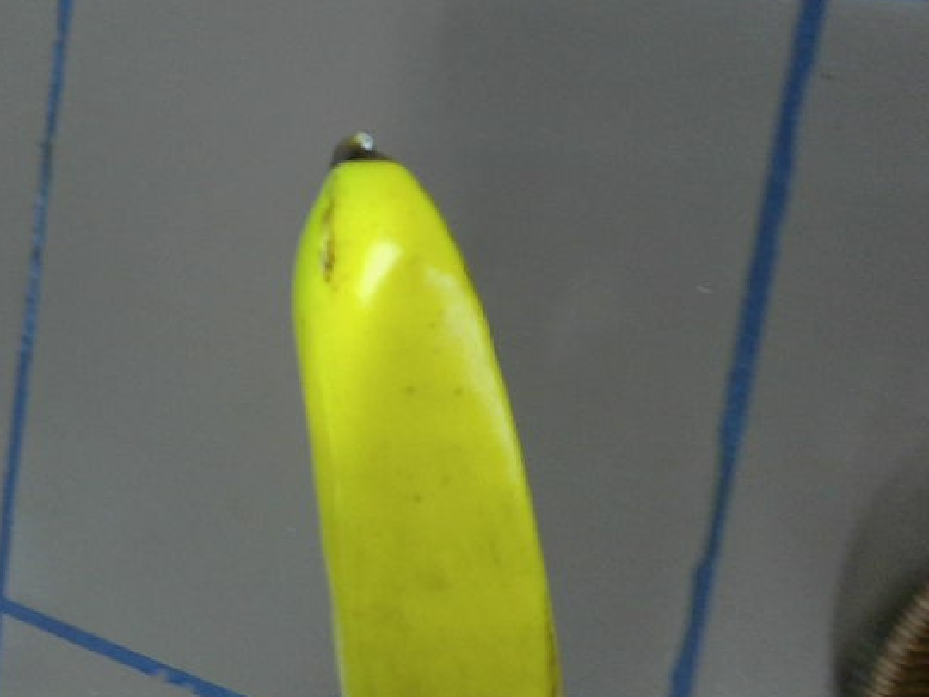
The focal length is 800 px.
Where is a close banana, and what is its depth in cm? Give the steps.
Position in the image: (434, 560)
Edges: (312, 452), (513, 426)
Size in pixels = √((513 - 312)² + (452 - 426)²) = 203 px
Real size ≈ 3.4 cm
Distance = focal length × real size / size in pixels = 800 × 3.4 / 203 = 13.4 cm
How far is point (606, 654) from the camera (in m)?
0.370
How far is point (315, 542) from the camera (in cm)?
42.3
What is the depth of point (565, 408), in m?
0.373
